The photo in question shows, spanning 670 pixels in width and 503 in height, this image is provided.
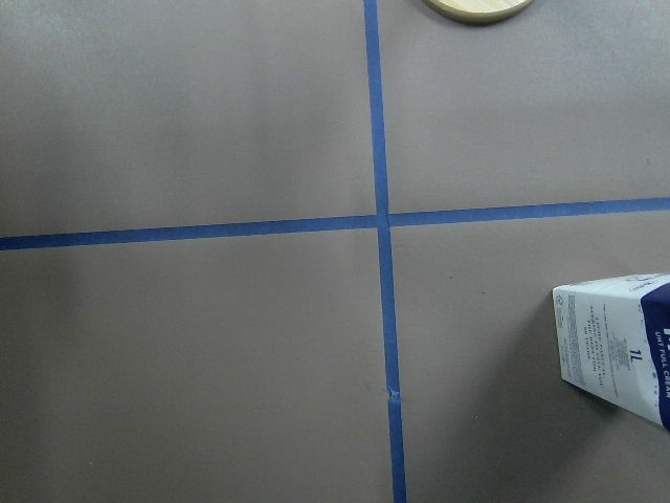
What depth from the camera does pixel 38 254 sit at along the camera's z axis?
0.38m

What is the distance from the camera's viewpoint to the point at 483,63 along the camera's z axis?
37.4 cm

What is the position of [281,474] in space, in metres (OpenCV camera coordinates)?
(-0.042, 0.168, 0.373)

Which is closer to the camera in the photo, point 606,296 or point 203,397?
point 606,296

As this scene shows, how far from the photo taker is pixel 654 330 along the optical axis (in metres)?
0.26

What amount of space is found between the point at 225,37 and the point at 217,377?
10.36 inches

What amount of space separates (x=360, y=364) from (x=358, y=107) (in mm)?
197

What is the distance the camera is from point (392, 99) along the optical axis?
37.5 cm

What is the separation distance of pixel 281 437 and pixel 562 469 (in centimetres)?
21.6

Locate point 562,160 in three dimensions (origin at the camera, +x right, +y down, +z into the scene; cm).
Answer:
(17.4, -7.1, 37.2)

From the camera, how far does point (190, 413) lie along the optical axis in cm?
37.5

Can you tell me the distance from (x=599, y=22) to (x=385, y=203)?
0.21 meters

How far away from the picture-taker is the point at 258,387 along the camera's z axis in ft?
1.23

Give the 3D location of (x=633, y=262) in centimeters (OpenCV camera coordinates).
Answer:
(22.7, 0.6, 37.0)

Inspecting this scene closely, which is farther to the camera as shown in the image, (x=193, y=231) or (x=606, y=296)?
(x=193, y=231)

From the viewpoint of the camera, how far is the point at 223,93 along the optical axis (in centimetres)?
37.7

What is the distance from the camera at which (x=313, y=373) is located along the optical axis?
37.4 centimetres

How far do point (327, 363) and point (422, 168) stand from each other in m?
0.17

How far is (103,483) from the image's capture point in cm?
37.5

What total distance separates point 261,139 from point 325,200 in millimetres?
68
